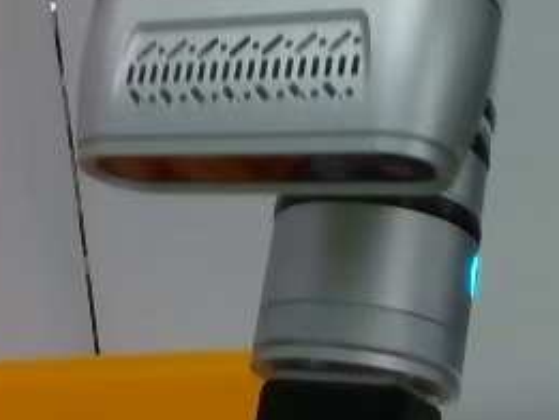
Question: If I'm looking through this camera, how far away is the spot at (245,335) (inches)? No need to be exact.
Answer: That's 35 in.

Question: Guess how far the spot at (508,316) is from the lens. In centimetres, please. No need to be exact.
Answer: About 82 cm from the camera.

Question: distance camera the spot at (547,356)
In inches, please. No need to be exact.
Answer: The depth is 32 in.

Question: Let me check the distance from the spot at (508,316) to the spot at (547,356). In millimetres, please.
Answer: That's roughly 35 mm.

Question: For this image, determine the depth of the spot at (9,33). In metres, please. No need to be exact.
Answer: Close to 0.85 m.

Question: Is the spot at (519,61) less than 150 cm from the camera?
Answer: Yes.

